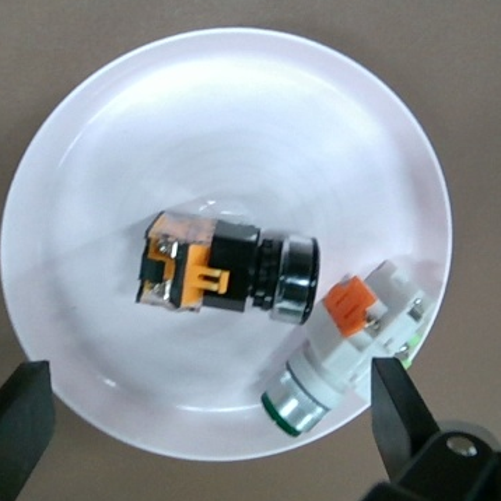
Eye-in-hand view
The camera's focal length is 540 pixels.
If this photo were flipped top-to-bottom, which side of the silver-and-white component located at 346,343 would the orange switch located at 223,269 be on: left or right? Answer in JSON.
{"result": "left"}
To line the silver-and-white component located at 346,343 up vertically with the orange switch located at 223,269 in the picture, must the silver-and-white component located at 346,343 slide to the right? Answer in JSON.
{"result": "no"}
